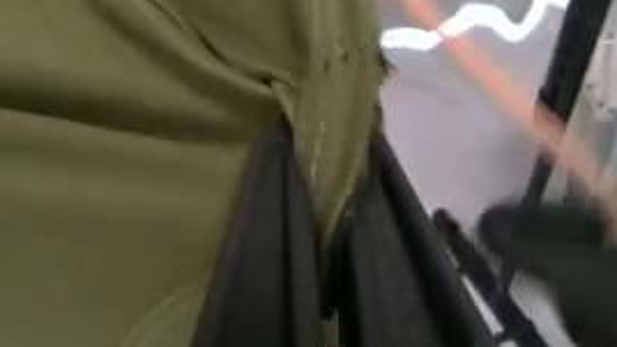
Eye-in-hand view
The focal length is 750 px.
What's the camera's distance to the surface at (539, 1) in meters? Reply in plain English.
1.85 metres, roughly.

Please give distance of the surface at (459, 17) from the surface at (537, 1). Give it in meters. Reply in plain English.
It comes to 0.21 metres.

camera to the surface at (537, 1) distance pls
Give it in meters. Reply in plain English.
I'd estimate 1.85 metres.

Camera-to-surface at (484, 129) range in meters? Reply in plain English.
That's 1.63 metres.

I want to know how far the surface at (459, 17) is from the camera. Give it in meters. Reply in plain English.
That's 1.81 metres.

